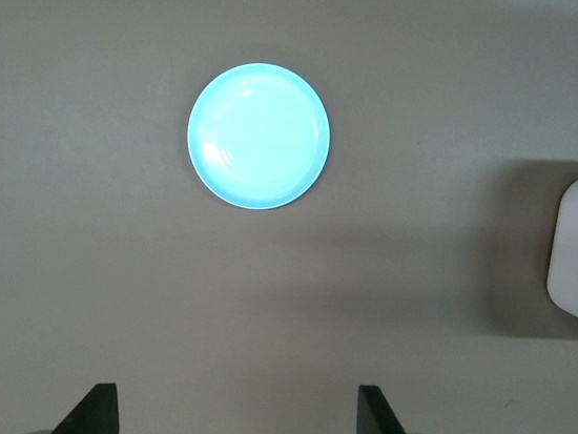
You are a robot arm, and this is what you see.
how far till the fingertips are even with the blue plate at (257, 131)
0.393 metres
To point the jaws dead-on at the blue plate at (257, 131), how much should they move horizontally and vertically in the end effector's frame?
right 0.003 metres; up 0.191 metres
